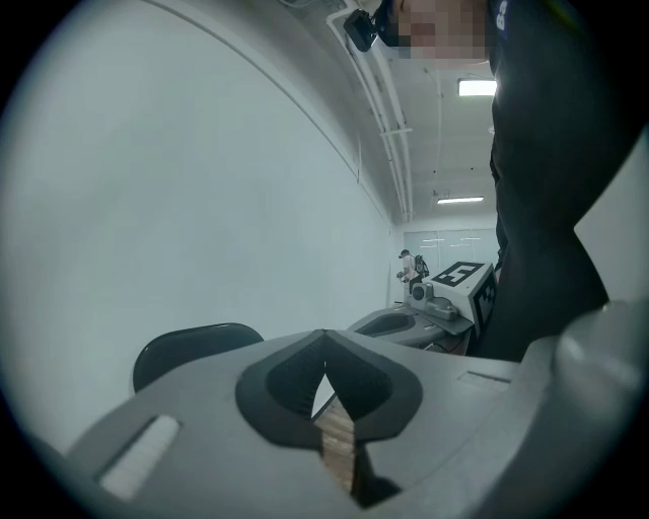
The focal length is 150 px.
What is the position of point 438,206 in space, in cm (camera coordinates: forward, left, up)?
(397.1, -357.8, 154.3)

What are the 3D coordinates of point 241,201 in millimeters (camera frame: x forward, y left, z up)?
(503, 297, 200)

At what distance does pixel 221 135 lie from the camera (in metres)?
0.401

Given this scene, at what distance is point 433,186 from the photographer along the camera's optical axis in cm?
364.4

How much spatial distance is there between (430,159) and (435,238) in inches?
91.21

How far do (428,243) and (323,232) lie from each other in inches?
176.74

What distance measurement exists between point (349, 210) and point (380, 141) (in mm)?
1789

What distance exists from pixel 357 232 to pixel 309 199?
0.791 metres

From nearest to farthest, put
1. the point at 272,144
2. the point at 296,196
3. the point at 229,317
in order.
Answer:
the point at 229,317
the point at 272,144
the point at 296,196

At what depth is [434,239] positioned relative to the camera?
4.036 meters

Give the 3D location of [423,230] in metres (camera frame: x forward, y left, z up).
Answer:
(4.228, -3.108, 0.786)

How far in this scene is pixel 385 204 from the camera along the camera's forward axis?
298.8cm

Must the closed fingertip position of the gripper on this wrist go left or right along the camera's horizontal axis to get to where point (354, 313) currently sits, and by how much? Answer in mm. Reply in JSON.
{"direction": "right", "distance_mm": 300}

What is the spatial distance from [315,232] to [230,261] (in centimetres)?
53.7

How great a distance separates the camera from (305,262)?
0.823 metres

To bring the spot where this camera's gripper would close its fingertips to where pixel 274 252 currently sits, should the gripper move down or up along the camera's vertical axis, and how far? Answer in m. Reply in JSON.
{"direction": "up", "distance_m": 0.066}

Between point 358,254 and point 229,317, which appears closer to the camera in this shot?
point 229,317

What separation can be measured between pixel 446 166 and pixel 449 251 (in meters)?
2.388

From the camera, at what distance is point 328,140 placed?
41.51 inches

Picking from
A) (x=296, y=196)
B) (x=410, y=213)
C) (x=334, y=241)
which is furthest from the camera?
(x=410, y=213)

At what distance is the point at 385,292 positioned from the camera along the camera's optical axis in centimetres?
276.8

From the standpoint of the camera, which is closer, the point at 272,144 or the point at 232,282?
the point at 232,282

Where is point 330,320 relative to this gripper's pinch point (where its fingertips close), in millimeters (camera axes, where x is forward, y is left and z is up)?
(929, -41, -411)

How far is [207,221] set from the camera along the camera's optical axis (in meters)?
0.402

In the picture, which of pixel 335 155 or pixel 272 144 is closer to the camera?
pixel 272 144

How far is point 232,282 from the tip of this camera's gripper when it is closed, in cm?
48.7

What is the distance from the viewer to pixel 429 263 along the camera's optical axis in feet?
13.350
